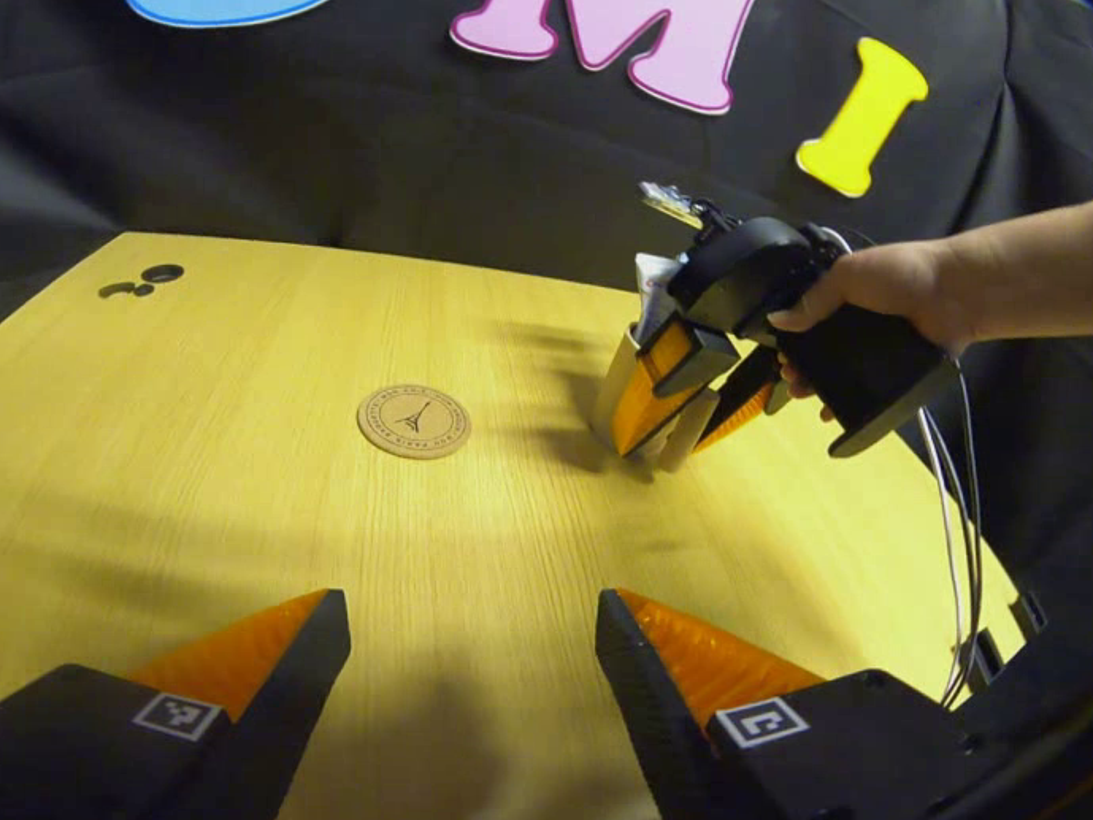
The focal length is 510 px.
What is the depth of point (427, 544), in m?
0.30
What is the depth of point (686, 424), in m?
0.36
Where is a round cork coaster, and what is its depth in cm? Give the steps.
Pixel: (414, 421)
Edge pixels: (357, 421), (470, 421)
Apparent size = 470 − 357 = 113 px
Actual size ≈ 8.9 cm
Distance from the camera = focal length × actual size ÷ apparent size = 510 × 8.9 ÷ 113 = 40.2 cm
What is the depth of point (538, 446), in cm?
39.8
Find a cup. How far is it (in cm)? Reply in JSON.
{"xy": [622, 378], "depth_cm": 38.9}
